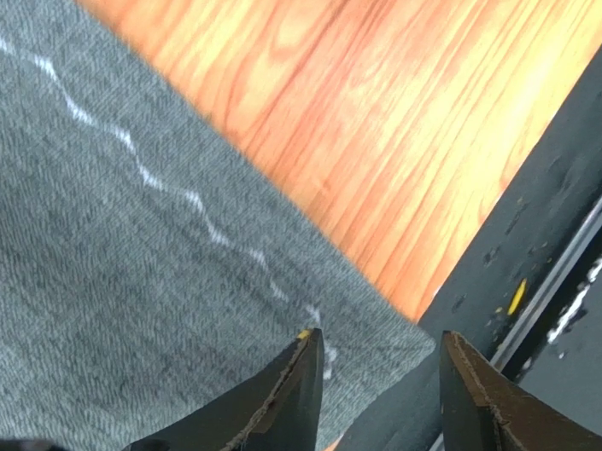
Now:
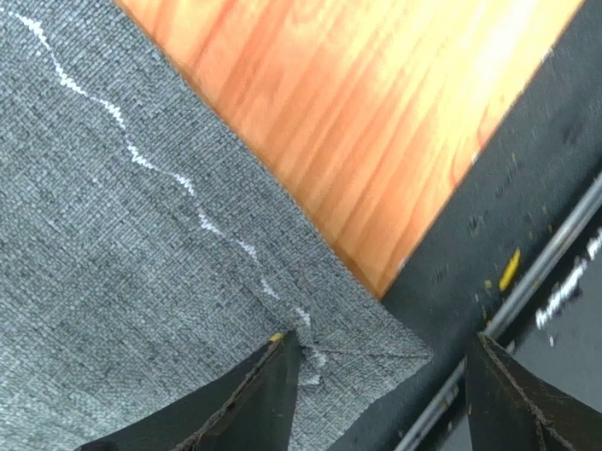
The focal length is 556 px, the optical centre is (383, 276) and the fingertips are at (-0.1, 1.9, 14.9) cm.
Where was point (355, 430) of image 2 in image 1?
out of view
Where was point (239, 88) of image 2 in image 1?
[303, 138]
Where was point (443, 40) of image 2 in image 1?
[475, 101]
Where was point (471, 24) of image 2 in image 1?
[497, 89]
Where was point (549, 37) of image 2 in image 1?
[555, 102]
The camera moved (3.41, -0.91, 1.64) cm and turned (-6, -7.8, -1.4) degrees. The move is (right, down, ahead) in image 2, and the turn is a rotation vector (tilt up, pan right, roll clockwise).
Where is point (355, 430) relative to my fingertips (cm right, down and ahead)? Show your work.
Same point in image 1: out of view, so can't triangulate
Depth ≈ 17.6 cm
Right of the camera = (x - centre x) * depth / focal length = (355 - 383) * 17.6 / 556 = -0.9 cm
Down from the camera = (y - centre y) * depth / focal length = (430 - 276) * 17.6 / 556 = 4.9 cm
Offset = (right, down, depth) - fingertips = (-0.9, 4.9, 17.6) - (-0.1, 1.9, 14.9) = (-0.8, 3.0, 2.7) cm
Between the fingers? no
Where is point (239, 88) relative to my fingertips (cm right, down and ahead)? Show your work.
Same point in image 1: (303, 138)
Lens distortion: small
With the camera's turn undone = (303, 138) rotated by (6, 7.8, 1.4) degrees = (382, 75)
Disparity in x = 382 - 239 = 143 px
Pixels from centre = 382 - 383 = -1 px
Depth = (focal length * move right - pixels from centre * move ahead) / disparity = (556 * 3.41 - (-1) * 1.64) / 143 = (1895.96 - (-1.64)) / 143 = 1897.6 / 143 = 13.3 cm
Right of the camera = (x - centre x) * depth / focal length = (239 - 383) * 13.3 / 556 = -3.4 cm
Down from the camera = (y - centre y) * depth / focal length = (88 - 276) * 13.3 / 556 = -4.5 cm
Offset = (right, down, depth) - fingertips = (-3.4, -4.5, 13.3) - (-0.1, 1.9, 14.9) = (-3.3, -6.4, -1.6) cm
Between the fingers? no
